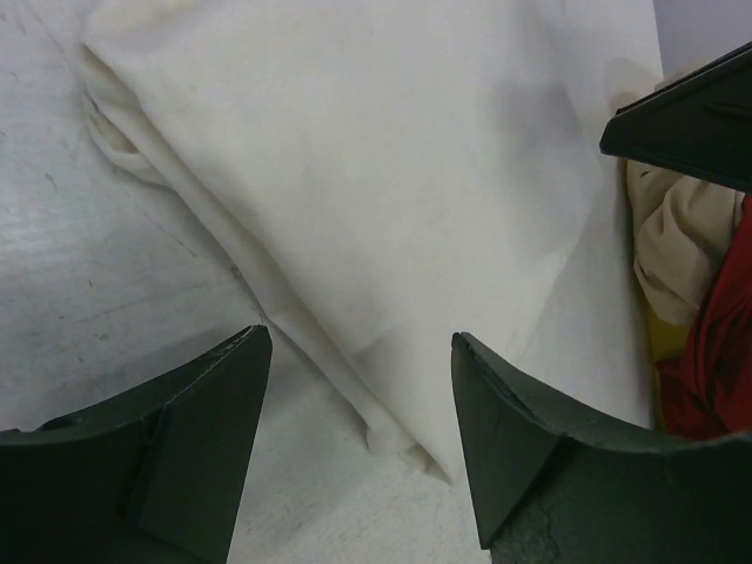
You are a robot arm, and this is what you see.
How far away is the cloth at (706, 384) from the hand's fingertips in centimetres?
About 36.3cm
